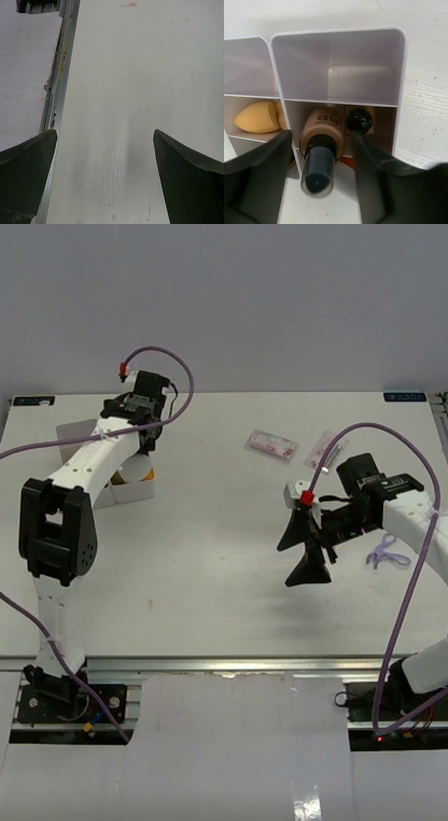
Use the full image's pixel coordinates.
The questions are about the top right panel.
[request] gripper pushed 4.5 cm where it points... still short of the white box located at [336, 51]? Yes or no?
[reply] Yes.
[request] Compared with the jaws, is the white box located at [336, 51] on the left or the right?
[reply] right
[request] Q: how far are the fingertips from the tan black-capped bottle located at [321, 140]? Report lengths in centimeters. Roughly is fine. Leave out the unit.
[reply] 2
